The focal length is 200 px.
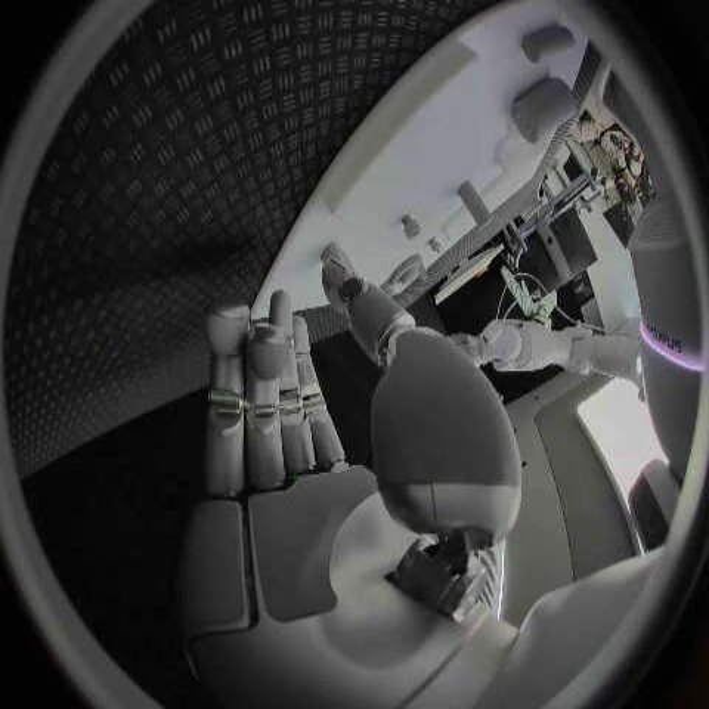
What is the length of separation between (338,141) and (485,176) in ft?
0.648

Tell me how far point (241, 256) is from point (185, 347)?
0.300 feet

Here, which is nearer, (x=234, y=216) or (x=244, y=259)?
(x=234, y=216)

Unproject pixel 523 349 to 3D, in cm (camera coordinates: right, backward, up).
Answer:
(43.9, -38.6, 0.9)

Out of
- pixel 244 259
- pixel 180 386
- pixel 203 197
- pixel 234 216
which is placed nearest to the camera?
pixel 203 197

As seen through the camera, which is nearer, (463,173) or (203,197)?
(203,197)

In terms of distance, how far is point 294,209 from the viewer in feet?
0.354

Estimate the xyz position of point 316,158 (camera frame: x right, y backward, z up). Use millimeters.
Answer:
(-17, -87, 84)

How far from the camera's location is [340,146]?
3.44 inches

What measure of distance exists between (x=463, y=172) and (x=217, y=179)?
0.586 feet

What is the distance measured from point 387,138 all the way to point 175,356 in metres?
0.204

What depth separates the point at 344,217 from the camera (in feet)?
0.362

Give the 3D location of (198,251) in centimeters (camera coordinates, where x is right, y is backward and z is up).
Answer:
(-8.3, -8.6, 4.5)

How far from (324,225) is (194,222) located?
82 millimetres

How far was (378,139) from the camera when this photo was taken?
7.8 centimetres

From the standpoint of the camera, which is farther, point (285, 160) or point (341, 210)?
point (341, 210)

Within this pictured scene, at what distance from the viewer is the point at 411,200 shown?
0.129m

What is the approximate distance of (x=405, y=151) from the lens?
85 millimetres

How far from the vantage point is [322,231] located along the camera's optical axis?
5.10 inches

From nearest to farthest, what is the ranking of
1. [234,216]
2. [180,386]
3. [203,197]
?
[203,197] < [234,216] < [180,386]

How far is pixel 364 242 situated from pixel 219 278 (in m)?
0.127

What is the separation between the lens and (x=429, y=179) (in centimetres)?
11.6

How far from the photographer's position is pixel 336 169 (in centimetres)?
9.2
